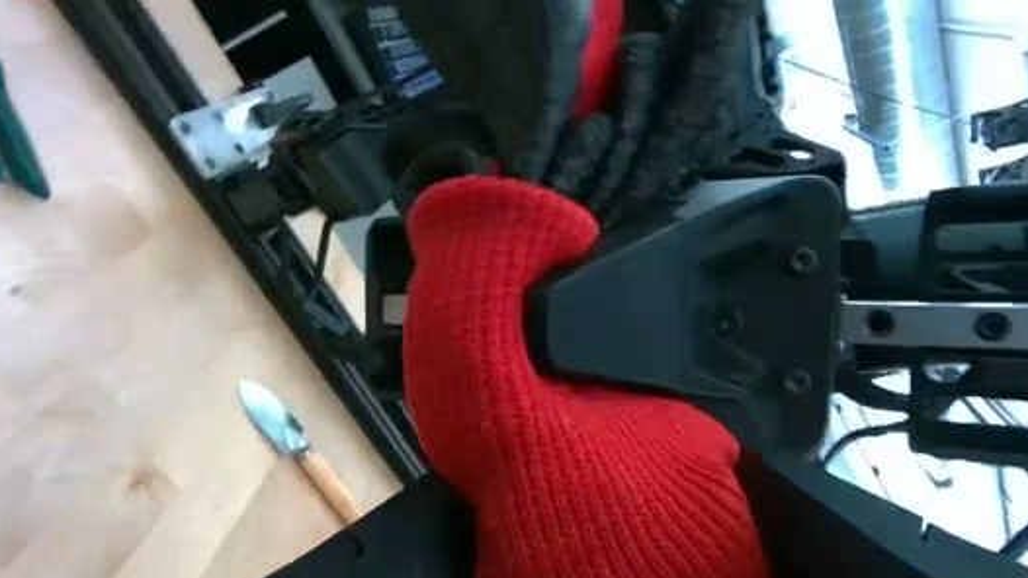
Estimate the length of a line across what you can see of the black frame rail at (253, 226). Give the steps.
Actual size: about 5.7 cm
Edges: (230, 244), (282, 206)
Size in the image = sqrt((282 - 230)^2 + (244 - 206)^2) = 64 px
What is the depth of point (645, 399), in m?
0.106
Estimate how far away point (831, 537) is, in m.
0.076
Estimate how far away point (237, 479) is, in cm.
47.7
